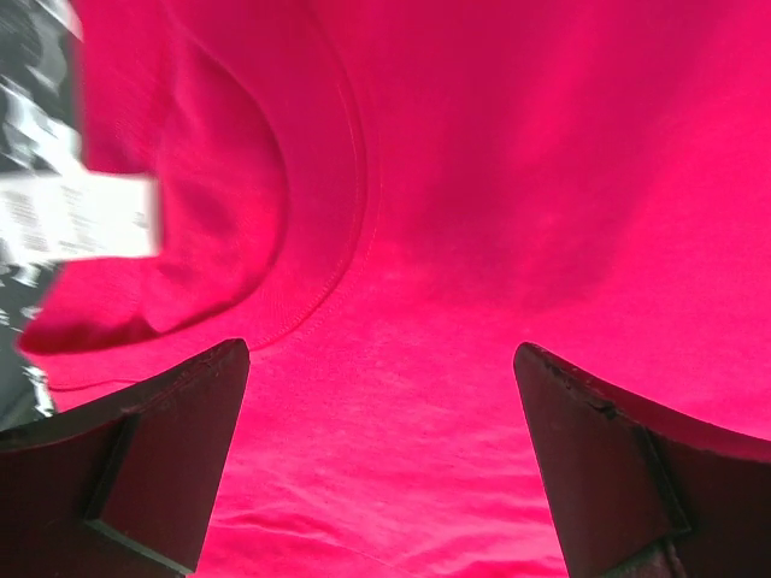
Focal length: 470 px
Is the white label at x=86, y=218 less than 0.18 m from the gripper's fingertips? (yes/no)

yes

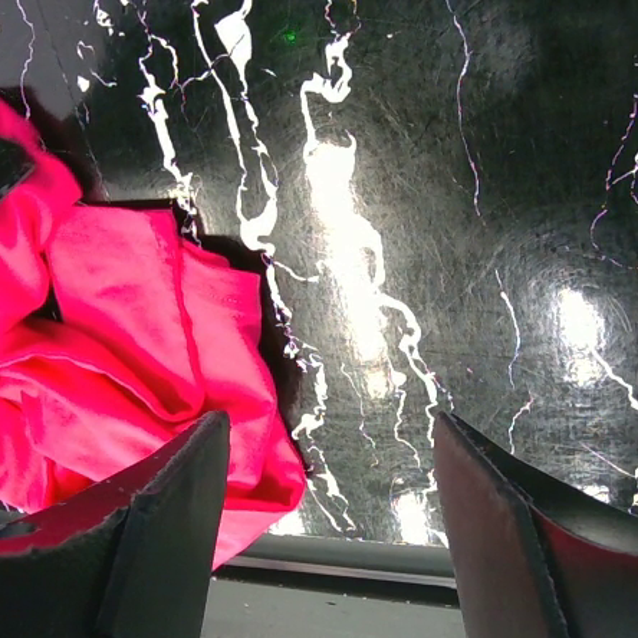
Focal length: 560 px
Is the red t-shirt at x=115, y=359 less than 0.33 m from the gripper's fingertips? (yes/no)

yes

